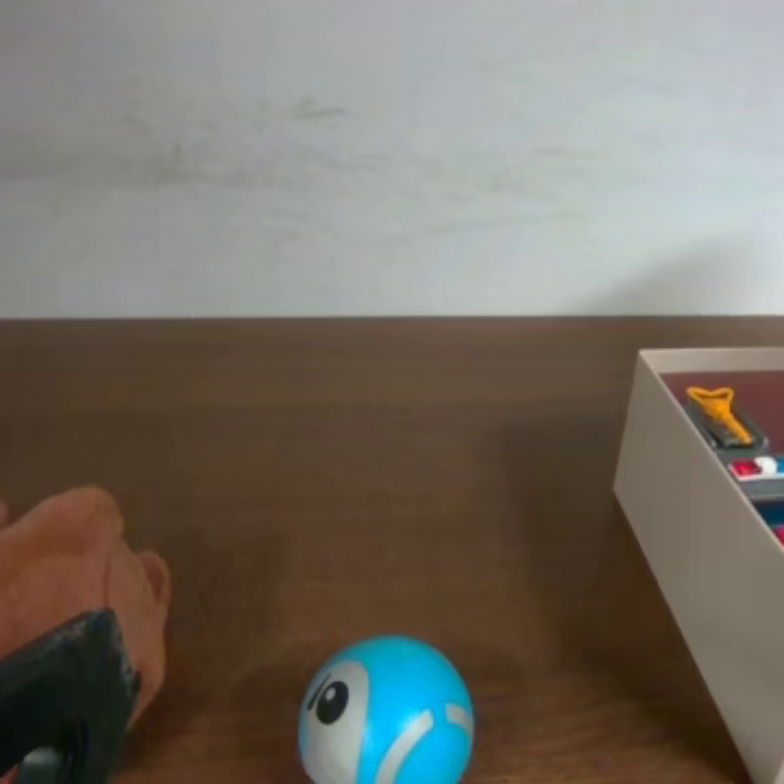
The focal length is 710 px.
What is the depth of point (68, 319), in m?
0.577
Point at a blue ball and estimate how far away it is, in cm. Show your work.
Pixel: (388, 704)
Edge pixels: (301, 709), (471, 709)
Apparent size = 471 - 301 = 170 px
Real size: about 5.5 cm
Depth = focal length * real size / apparent size = 710 * 5.5 / 170 = 23.0 cm
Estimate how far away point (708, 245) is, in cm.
62.5
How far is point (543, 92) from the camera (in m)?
0.546
